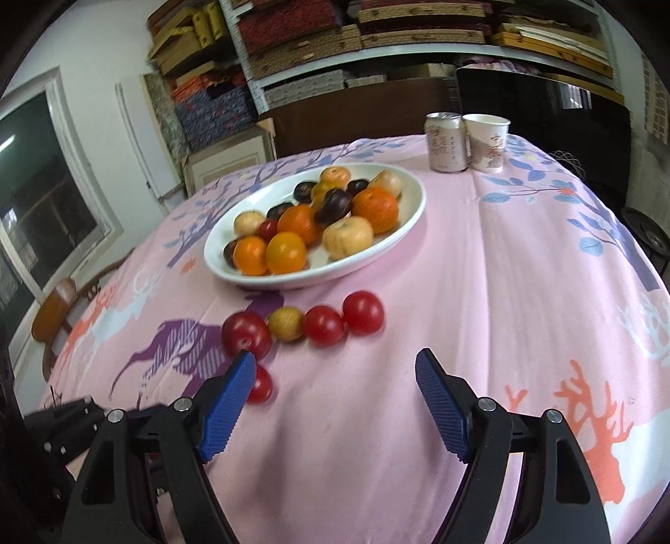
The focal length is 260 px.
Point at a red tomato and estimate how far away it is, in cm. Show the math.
Location: (361, 309)
Edge pixels: (363, 291), (363, 334)
Size in pixels = 334 - 291 = 43 px
Physical size ≈ 3.0 cm
Distance = focal length × physical size / size in pixels = 260 × 3.0 / 43 = 18.1 cm
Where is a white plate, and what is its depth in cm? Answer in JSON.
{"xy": [319, 269], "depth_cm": 18.5}
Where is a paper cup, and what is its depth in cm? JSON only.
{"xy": [487, 131], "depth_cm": 26.5}
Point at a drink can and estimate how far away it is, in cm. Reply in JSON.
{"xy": [445, 129], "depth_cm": 29.7}
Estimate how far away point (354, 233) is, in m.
0.21
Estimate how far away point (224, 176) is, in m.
0.64
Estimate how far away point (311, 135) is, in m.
1.06
